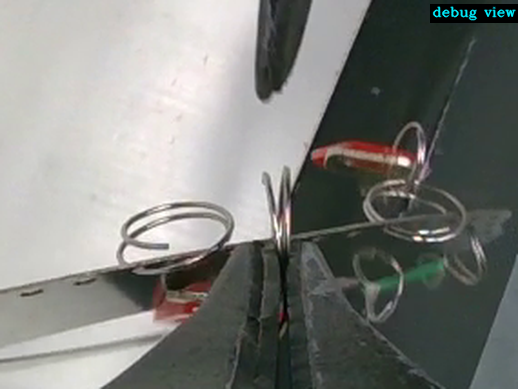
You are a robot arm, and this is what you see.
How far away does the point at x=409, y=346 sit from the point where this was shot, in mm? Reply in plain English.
Roughly 411 mm from the viewpoint.

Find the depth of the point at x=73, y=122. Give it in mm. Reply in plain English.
The camera is 408 mm from the point at x=73, y=122.

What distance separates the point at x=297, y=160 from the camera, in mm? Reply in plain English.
The camera is 416 mm from the point at x=297, y=160.

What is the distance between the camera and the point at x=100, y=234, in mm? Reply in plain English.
Close to 403 mm.

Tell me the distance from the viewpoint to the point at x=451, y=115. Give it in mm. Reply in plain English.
That's 427 mm.

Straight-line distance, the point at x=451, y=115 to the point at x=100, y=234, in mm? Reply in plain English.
They're about 197 mm apart.

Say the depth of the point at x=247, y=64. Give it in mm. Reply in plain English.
Somewhere near 420 mm.

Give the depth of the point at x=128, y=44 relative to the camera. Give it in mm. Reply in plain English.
Somewhere near 415 mm.

